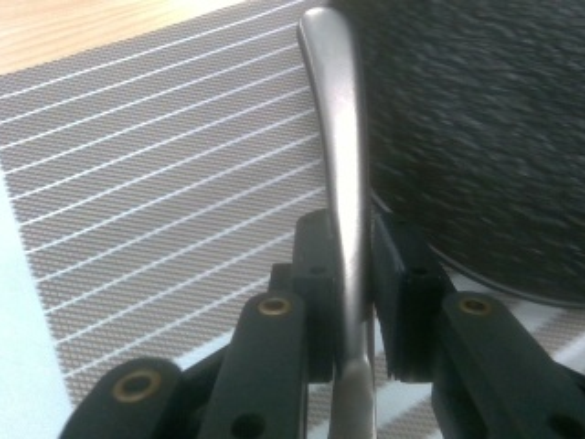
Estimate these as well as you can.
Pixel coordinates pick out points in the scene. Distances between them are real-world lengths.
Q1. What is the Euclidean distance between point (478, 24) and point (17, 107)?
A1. 218 millimetres

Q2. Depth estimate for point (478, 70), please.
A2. 181 millimetres

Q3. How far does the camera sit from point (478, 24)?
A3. 190 millimetres

